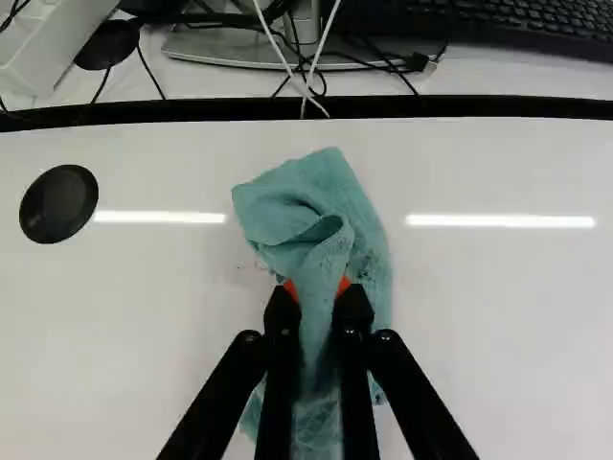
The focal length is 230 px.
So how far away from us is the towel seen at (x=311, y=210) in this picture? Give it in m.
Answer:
About 0.179 m
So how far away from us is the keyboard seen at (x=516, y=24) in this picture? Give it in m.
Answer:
About 0.249 m
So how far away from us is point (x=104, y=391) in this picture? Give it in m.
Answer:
About 0.187 m
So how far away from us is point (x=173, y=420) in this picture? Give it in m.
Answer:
About 0.181 m
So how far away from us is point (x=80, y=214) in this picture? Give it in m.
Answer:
About 0.226 m
